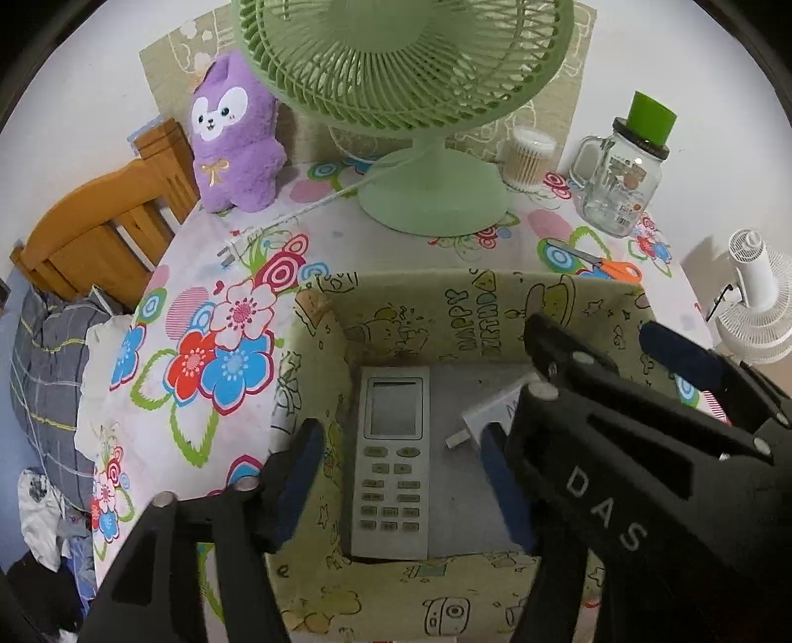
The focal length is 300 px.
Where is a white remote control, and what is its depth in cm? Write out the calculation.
Pixel: (391, 454)
Edges: (355, 462), (429, 464)
Size in pixels = √((429 - 355)² + (464 - 462)²) = 74 px
Actual size ≈ 4.3 cm
Distance = focal length · actual size / size in pixels = 300 · 4.3 / 74 = 17.4 cm
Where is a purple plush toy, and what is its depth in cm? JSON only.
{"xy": [240, 157], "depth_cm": 26.2}
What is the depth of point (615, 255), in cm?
28.1
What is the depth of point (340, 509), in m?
0.15
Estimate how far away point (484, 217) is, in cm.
29.2
